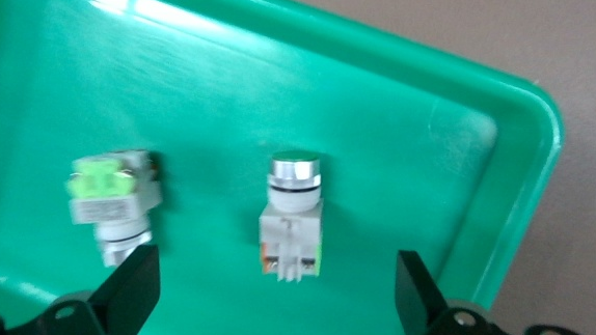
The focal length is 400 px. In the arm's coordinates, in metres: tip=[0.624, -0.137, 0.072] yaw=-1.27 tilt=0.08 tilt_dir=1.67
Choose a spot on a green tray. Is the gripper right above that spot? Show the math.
Green tray: at (107, 46)
Going straight down, the gripper lands at: (288, 239)
Error right in the picture: about -0.107 m
Error up in the picture: about 0.103 m
Picture right, in the arm's axes = (cos(yaw), sin(yaw)) = (cos(-1.27), sin(-1.27)) = (0.296, -0.955)
Picture up, in the arm's axes = (-sin(yaw), cos(yaw)) = (0.955, 0.296)
Move = error right * picture right + error up * picture up = -0.107 * (0.296, -0.955) + 0.103 * (0.955, 0.296) = (0.067, 0.133) m
Target = tip + move = (0.624, -0.137) + (0.067, 0.133) = (0.691, -0.004) m
Length of the move = sqrt(0.067^2 + 0.133^2) = 0.149 m
Lined up (within 0.02 m)? 0.149 >= 0.02, so no
